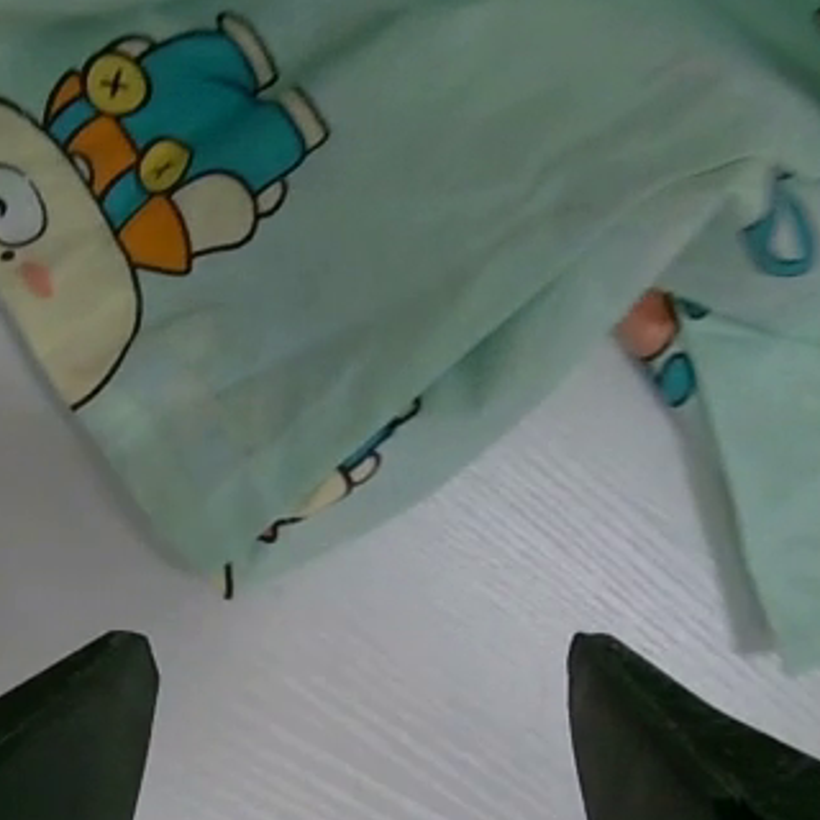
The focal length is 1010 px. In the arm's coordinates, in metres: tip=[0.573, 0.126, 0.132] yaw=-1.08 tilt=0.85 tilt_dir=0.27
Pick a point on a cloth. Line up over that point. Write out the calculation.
Cloth: pixel (465, 129)
Where the gripper would land: (271, 581)
Offset right in the image ≈ 0.037 m
Offset up in the image ≈ 0.098 m
Image right, in the arm's axes = (cos(yaw), sin(yaw)) = (cos(-1.08), sin(-1.08)) = (0.471, -0.882)
Image up, in the arm's axes = (-sin(yaw), cos(yaw)) = (0.882, 0.471)
Move = offset right * image right + offset up * image up = 0.037 * (0.471, -0.882) + 0.098 * (0.882, 0.471) = (0.104, 0.014) m
New position = tip + move = (0.573, 0.126) + (0.104, 0.014) = (0.677, 0.140) m
Distance to move = sqrt(0.104^2 + 0.014^2) = 0.105 m
Lined up already (within 0.02 m)? 0.105 >= 0.02, so no
